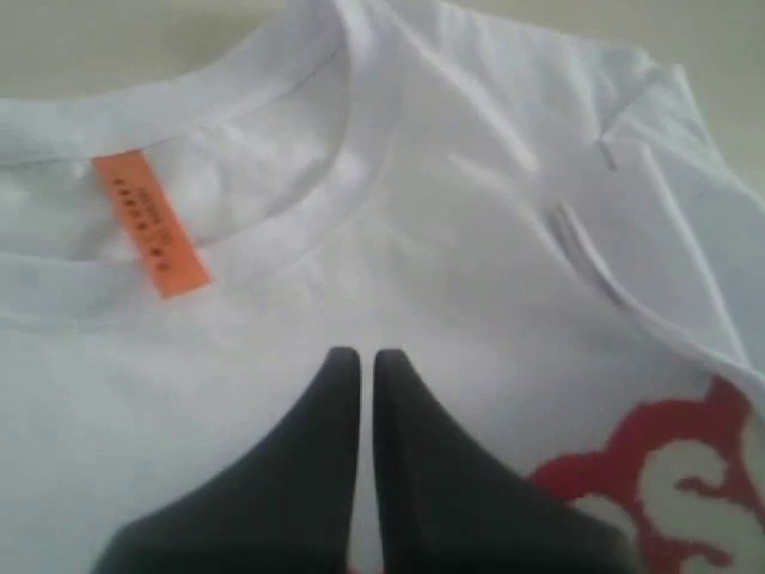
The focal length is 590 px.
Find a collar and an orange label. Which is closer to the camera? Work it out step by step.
Collar: pixel (299, 220), depth ≈ 18.8 cm
Orange label: pixel (151, 225), depth ≈ 16.5 cm
Comparison: 16.5 < 18.8
Closer: orange label
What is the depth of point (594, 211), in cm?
22.7
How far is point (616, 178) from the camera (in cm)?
23.7
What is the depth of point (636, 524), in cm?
17.5
